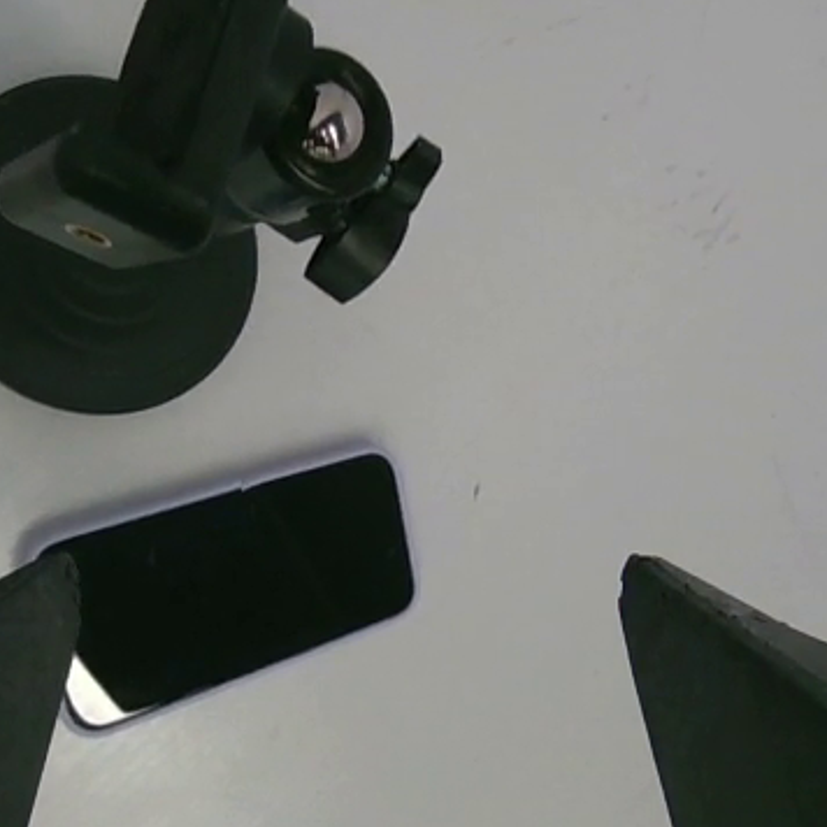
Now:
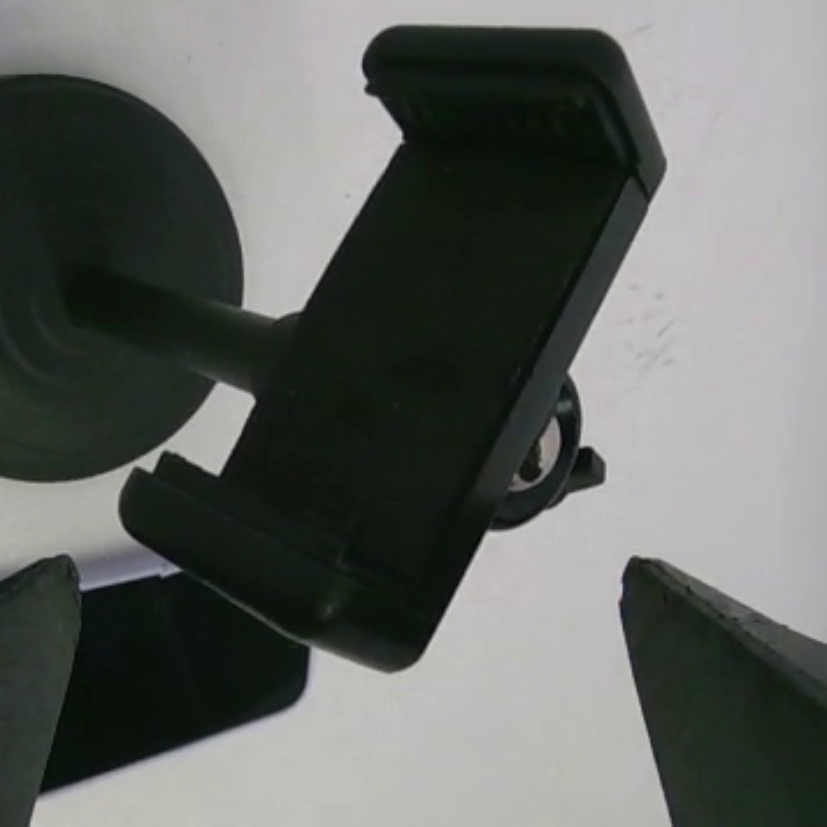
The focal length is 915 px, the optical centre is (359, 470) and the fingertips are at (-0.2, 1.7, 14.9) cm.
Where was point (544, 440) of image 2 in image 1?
[340, 112]
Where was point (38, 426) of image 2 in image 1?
[122, 363]
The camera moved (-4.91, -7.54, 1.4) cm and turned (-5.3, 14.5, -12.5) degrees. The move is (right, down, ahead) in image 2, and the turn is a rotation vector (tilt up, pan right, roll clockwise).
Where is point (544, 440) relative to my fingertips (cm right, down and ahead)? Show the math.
Match in image 1: (340, 112)
Lens distortion: small
Corrected for the turn = (340, 112) rotated by (5.3, -14.5, 12.5) degrees = (193, -22)
Parallax in y = -22 - 440 = -462 px
Pixels from centre = -22 - 470 = -492 px
Depth = (focal length · move down - pixels from centre · move ahead) / parallax = (915 · (-7.54) - (-492) · 1.4) / (-462) = (-6899.1 - (-688.8)) / (-462) = -6210.3 / (-462) = 13.4 cm
Right of the camera = (x - centre x) · depth / focal length = (544 - 359) · 13.4 / 915 = 2.7 cm
Down from the camera = (y - centre y) · depth / focal length = (440 - 470) · 13.4 / 915 = -0.4 cm
From the fingertips = (right, down, depth) - fingertips = (2.7, -0.4, 13.4) - (-0.2, 1.7, 14.9) = (2.9, -2.1, -1.5) cm
Between the fingers? no
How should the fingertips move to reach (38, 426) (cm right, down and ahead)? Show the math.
Match in image 1: (122, 363)
Lens distortion: small
Corrected for the turn = (122, 363) rotated by (5.3, -14.5, 12.5) degrees = (-110, 178)
Parallax in y = 178 - 426 = -248 px
Pixels from centre = 178 - 470 = -292 px
Depth = (focal length · move down - pixels from centre · move ahead) / parallax = (915 · (-7.54) - (-292) · 1.4) / (-248) = (-6899.1 - (-408.8)) / (-248) = -6490.3 / (-248) = 26.2 cm
Right of the camera = (x - centre x) · depth / focal length = (38 - 359) · 26.2 / 915 = -9.2 cm
Down from the camera = (y - centre y) · depth / focal length = (426 - 470) · 26.2 / 915 = -1.3 cm
From the fingertips = (right, down, depth) - fingertips = (-9.2, -1.3, 26.2) - (-0.2, 1.7, 14.9) = (-9.0, -3.0, 11.3) cm
Between the fingers? no
